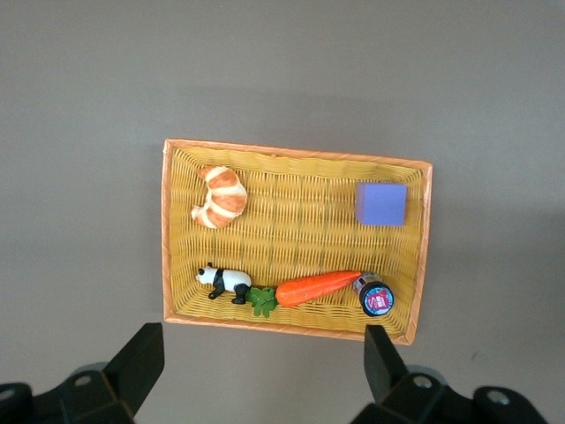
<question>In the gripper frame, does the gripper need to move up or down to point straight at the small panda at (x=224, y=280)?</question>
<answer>down</answer>
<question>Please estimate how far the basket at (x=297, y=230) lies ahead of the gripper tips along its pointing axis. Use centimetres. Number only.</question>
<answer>41.2</answer>
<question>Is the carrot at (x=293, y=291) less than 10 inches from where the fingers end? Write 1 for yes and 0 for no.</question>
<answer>0</answer>
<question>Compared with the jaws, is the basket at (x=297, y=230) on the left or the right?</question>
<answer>right</answer>
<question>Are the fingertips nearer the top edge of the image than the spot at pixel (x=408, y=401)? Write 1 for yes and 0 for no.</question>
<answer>1</answer>
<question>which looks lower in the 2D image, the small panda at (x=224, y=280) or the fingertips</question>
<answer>the fingertips</answer>
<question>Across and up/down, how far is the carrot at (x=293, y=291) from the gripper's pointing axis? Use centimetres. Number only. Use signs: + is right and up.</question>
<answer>[2.3, -9.5]</answer>
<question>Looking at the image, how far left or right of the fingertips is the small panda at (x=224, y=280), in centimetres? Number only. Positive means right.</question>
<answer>-8.9</answer>
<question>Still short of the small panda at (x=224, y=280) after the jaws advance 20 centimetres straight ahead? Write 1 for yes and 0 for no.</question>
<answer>1</answer>
